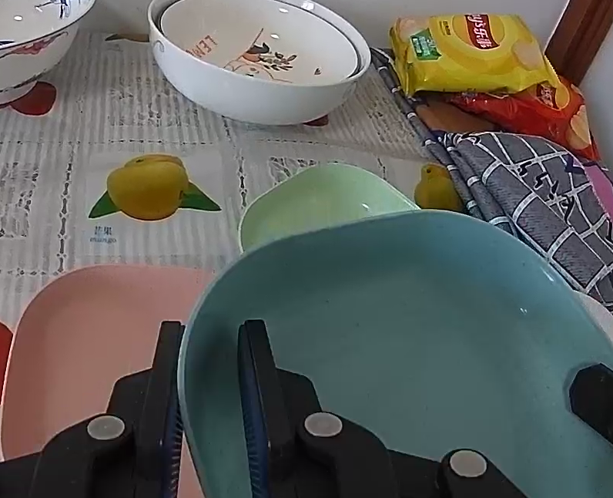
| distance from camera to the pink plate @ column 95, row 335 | 231 mm. |
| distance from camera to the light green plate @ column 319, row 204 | 348 mm. |
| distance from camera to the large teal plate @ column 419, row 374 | 156 mm. |
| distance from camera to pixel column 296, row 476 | 75 mm. |
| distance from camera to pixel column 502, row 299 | 170 mm. |
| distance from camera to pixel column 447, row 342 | 164 mm. |
